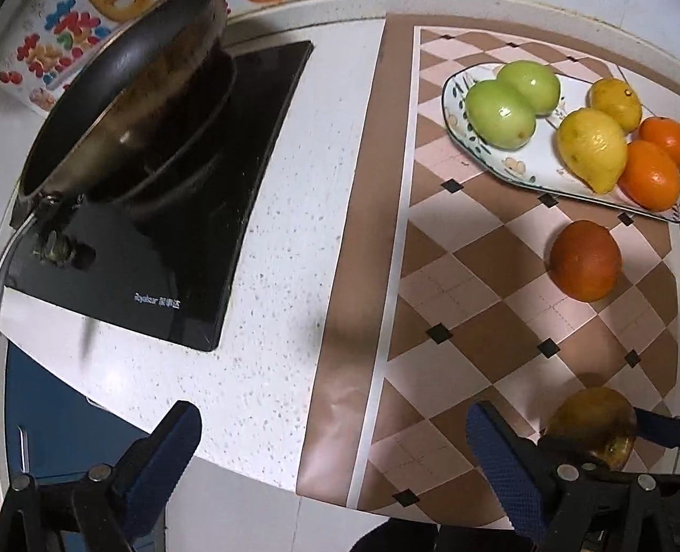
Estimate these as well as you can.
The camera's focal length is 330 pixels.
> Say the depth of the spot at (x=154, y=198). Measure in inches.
Roughly 12.7 in from the viewpoint.
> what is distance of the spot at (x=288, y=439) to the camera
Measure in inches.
About 8.6 in from the camera.
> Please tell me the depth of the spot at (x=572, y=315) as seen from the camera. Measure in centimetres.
19.4 cm or so.
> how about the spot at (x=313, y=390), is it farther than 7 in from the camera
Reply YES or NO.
YES
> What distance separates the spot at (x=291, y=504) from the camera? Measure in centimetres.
I'd say 88.6 cm.
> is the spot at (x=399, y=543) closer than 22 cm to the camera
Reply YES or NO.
NO
